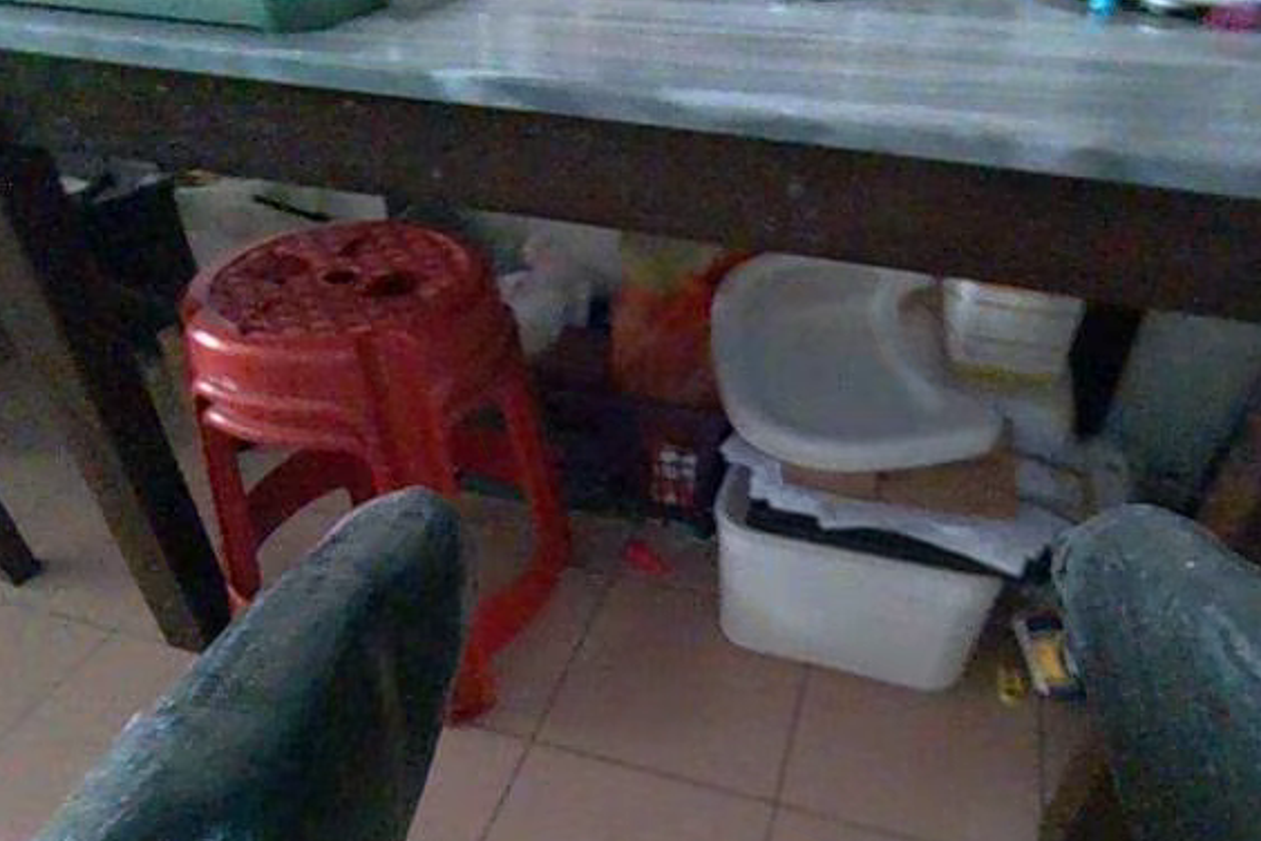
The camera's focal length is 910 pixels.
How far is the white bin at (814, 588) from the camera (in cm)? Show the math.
Real span ≈ 30.1 cm
Edges: (720, 548), (967, 653)
Apparent span = √((967 - 720)² + (653 - 548)²) = 268 px
Distance = focal length · real span / apparent span = 910 · 30.1 / 268 = 102.2 cm
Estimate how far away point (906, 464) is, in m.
0.964
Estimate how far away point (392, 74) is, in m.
0.526
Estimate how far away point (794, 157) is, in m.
0.506
